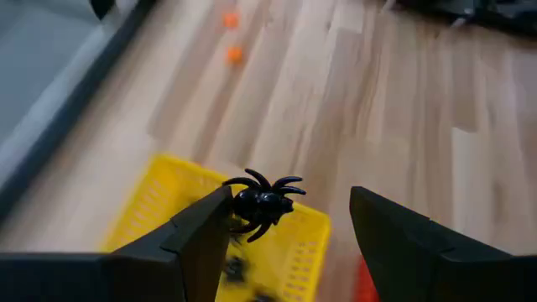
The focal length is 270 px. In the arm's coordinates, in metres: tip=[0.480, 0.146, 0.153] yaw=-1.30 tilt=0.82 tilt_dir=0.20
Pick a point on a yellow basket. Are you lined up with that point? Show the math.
Yellow basket: pixel (284, 256)
Going straight down, the gripper lands at: (269, 250)
Offset right in the picture ~ 0.013 m
Offset up in the picture ~ -0.005 m
Picture right, in the arm's axes = (cos(yaw), sin(yaw)) = (cos(-1.30), sin(-1.30)) = (0.267, -0.964)
Picture up, in the arm's axes = (-sin(yaw), cos(yaw)) = (0.964, 0.267)
Move = offset right * picture right + offset up * picture up = 0.013 * (0.267, -0.964) + (-0.005) * (0.964, 0.267) = (-0.001, -0.014) m
New position = tip + move = (0.480, 0.146) + (-0.001, -0.014) = (0.479, 0.132) m
Length of the move = sqrt((-0.001)**2 + (-0.014)**2) = 0.014 m
Lined up (within 0.02 m)? 0.014 < 0.02, so yes
